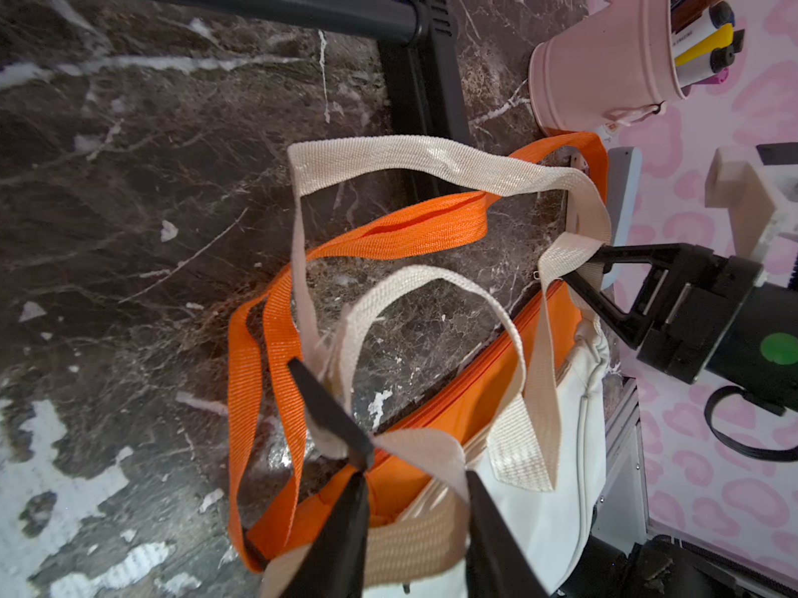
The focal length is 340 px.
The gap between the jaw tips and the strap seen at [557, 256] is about 7.5 inches.
